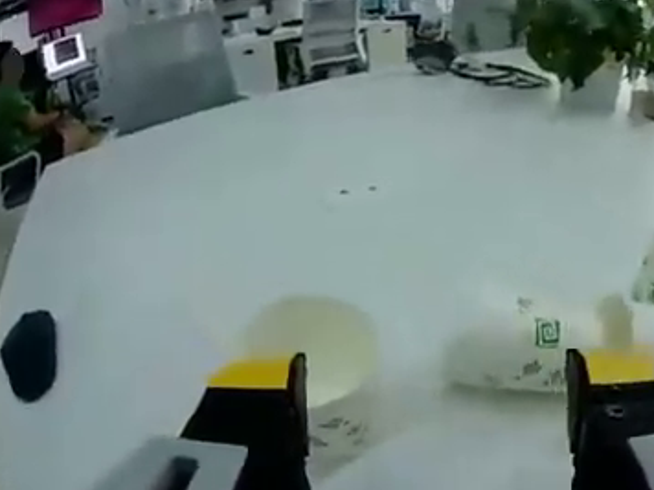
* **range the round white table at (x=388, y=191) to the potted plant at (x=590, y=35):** 20 inches
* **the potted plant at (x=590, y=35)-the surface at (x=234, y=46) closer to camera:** The potted plant at (x=590, y=35)
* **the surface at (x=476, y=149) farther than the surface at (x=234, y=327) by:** 8 inches
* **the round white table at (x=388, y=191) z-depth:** 18 inches
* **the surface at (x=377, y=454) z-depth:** 8 inches
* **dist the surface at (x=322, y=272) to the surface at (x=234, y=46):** 100 inches
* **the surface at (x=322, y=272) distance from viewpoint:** 14 inches
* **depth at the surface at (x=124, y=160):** 27 inches
